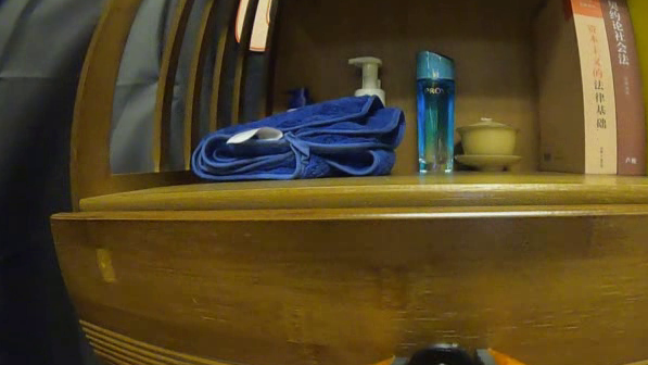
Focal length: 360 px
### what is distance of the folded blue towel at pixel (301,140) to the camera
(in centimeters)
28.9 centimetres

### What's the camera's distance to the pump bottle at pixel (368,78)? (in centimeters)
49.3 centimetres

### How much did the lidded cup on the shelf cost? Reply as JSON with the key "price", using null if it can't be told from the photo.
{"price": null}

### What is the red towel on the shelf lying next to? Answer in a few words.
The towel is blue, not red.

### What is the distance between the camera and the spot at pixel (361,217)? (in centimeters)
16.5 centimetres

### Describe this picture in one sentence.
A wooden shelf above a drawer front holds a folded towel, a pump dispenser, a blue-green bottle, a lidded cup on a saucer and some upright books.

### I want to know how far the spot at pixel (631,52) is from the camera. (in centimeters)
25.8 centimetres

